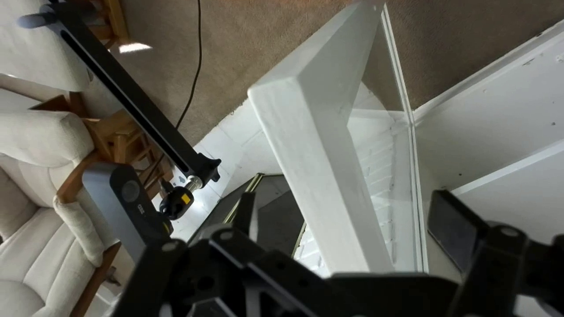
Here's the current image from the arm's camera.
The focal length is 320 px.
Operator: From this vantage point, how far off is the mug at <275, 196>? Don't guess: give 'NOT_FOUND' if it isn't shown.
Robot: NOT_FOUND
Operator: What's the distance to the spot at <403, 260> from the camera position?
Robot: 69.4 cm
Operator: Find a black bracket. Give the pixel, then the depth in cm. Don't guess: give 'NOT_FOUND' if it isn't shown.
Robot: <128, 90>, 36.4 cm
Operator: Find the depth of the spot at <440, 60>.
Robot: 115.5 cm
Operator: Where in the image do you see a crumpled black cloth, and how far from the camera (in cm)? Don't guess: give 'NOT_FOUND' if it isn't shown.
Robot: NOT_FOUND
